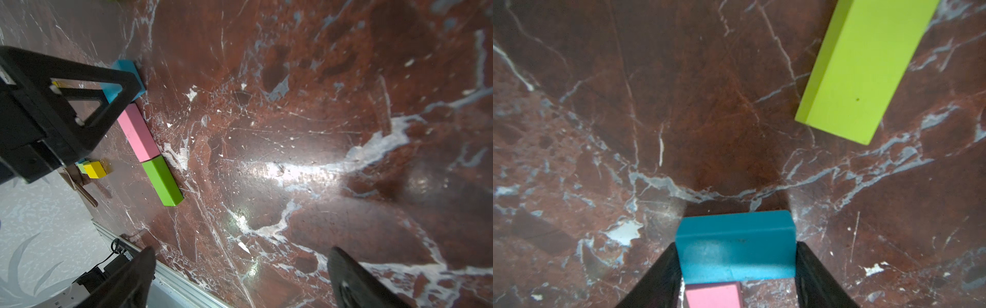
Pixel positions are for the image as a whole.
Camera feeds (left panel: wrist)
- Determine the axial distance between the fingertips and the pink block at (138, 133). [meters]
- Approximately 0.120 m.
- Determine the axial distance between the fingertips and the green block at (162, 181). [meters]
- Approximately 0.108 m.
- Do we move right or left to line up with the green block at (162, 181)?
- Left.
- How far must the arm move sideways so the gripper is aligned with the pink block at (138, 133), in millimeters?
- 117 mm left.
